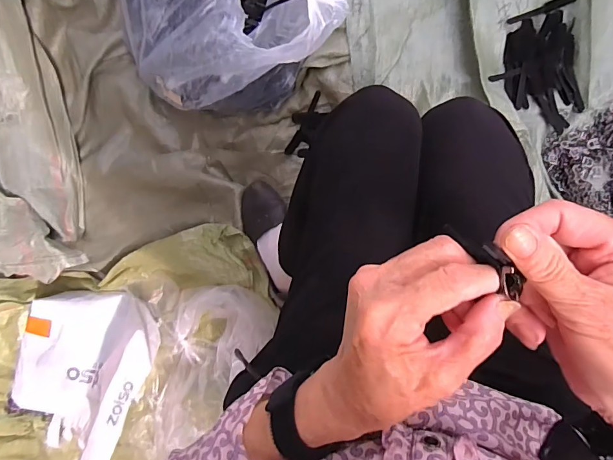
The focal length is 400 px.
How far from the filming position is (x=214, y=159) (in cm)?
80.1

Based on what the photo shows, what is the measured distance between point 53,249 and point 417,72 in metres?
0.74

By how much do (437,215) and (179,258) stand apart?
55.1 cm

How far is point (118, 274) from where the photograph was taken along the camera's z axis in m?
0.85

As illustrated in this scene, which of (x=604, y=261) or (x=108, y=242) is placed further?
(x=108, y=242)

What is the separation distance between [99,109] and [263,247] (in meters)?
0.47

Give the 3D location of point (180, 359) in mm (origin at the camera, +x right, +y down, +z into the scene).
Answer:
(-251, 262, 831)

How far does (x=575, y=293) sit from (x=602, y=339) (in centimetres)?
2.5

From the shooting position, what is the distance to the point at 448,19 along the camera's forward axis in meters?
0.69

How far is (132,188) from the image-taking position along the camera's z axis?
0.84 metres

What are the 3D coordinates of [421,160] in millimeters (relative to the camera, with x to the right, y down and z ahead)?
(122, -73, 404)

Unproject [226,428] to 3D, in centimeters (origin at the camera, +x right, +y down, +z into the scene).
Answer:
(-5.8, 14.6, 29.9)

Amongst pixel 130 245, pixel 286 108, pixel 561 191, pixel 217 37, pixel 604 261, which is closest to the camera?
pixel 604 261

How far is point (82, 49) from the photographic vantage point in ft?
2.78

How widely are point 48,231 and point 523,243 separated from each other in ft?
2.80

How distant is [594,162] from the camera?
658mm

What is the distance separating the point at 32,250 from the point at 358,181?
2.261ft

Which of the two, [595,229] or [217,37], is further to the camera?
[217,37]

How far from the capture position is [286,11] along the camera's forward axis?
66.3 centimetres

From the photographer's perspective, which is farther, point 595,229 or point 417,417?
point 417,417

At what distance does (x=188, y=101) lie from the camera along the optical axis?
0.73 m

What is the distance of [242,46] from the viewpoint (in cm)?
56.9

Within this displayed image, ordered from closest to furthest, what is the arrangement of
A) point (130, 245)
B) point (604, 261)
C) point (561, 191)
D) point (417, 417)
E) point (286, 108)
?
point (604, 261)
point (417, 417)
point (561, 191)
point (286, 108)
point (130, 245)
